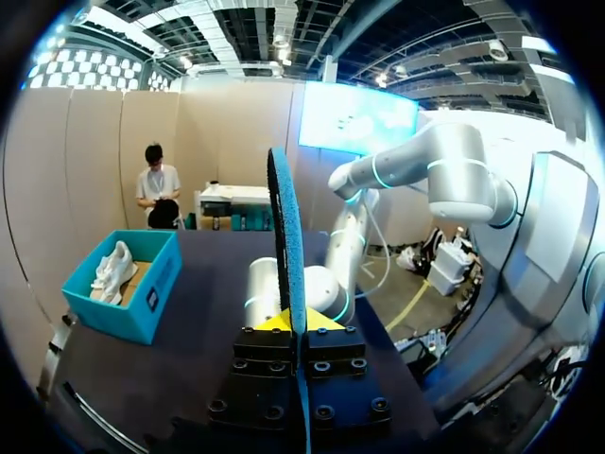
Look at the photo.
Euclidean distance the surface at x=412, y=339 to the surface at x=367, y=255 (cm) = 154
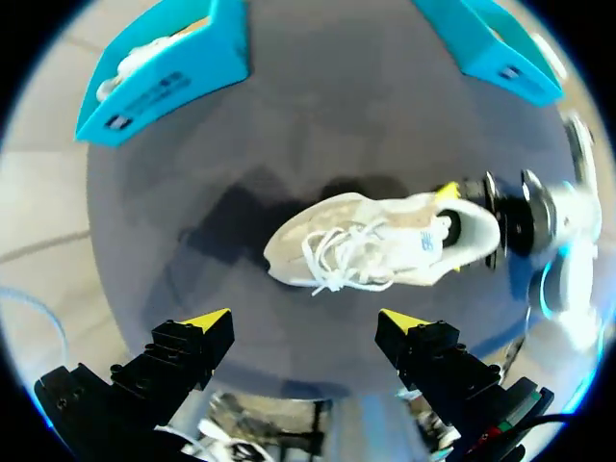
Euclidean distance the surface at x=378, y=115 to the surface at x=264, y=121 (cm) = 17
